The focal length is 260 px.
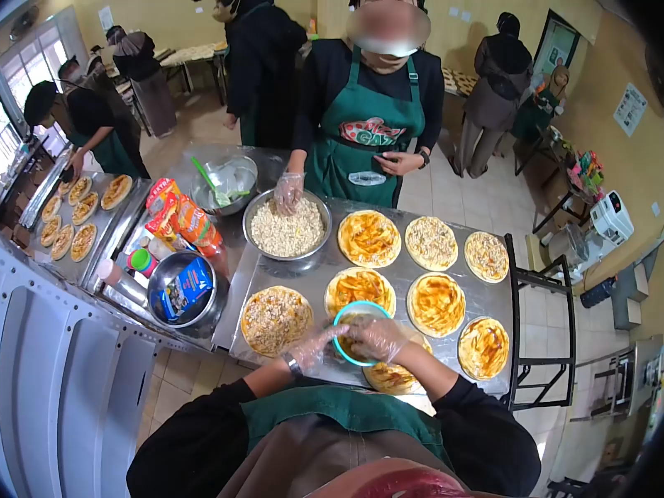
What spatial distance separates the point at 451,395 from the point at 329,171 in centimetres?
74.6

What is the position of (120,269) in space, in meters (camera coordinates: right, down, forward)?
(-0.614, 0.062, 0.550)

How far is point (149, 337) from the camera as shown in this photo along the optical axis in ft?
1.78

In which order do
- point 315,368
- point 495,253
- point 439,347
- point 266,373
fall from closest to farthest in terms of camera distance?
1. point 266,373
2. point 315,368
3. point 439,347
4. point 495,253

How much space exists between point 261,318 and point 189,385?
1019 millimetres

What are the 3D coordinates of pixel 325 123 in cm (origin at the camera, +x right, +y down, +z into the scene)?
(-1.5, -38.8, 72.1)

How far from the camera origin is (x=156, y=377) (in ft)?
3.89

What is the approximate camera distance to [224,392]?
361 mm

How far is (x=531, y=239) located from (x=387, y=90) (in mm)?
2078

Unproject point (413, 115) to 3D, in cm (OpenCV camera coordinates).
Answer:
(23.6, -37.6, 62.7)

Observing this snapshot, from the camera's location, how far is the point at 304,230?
784 mm

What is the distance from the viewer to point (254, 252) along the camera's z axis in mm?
770

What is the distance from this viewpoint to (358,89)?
0.60 metres

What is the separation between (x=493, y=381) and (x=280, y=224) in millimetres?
862

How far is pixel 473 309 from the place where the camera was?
2.389 ft

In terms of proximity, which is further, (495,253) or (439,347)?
(495,253)

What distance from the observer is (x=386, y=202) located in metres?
0.96

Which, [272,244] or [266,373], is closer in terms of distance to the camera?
[266,373]

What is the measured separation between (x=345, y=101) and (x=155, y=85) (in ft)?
9.08

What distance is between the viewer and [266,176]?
101.4 cm

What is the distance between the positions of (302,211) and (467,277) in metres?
0.60

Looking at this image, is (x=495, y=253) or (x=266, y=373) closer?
(x=266, y=373)

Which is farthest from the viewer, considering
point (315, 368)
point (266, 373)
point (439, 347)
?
point (439, 347)
